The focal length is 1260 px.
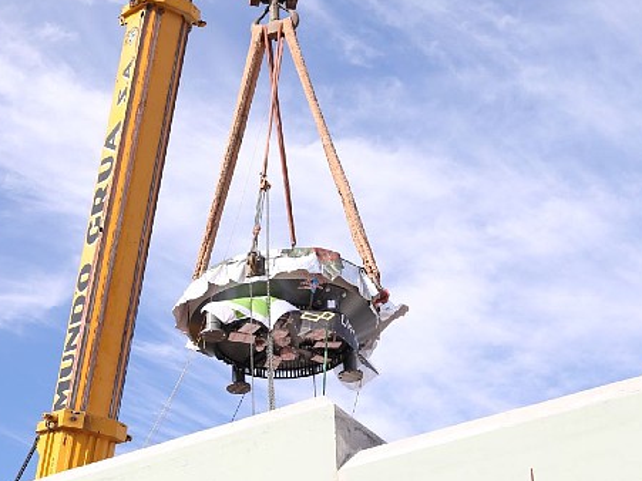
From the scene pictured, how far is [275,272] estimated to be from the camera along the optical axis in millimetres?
22704

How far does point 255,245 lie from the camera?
23407mm

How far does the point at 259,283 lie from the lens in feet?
74.6

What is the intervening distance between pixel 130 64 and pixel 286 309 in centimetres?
739

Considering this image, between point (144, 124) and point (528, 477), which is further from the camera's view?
point (144, 124)

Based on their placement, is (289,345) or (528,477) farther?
(289,345)

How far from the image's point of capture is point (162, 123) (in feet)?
87.3

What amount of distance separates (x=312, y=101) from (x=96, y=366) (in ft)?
22.7

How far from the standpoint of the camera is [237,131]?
86.0ft

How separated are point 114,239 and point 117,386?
2977 mm

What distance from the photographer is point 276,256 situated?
22959mm

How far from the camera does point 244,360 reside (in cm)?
2425

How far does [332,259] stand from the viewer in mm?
23080

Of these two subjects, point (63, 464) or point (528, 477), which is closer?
point (528, 477)

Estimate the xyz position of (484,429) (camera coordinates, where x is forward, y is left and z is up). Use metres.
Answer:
(12.92, -1.66, -1.92)

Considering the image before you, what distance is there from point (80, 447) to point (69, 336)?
7.74 feet

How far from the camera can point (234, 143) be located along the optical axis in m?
26.1

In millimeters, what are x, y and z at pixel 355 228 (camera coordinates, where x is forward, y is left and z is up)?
(24585, -662, 235)

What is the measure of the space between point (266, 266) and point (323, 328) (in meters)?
1.51

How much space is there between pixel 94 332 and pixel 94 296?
74cm

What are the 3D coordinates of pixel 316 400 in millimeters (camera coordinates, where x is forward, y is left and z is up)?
(14335, 49, -1823)
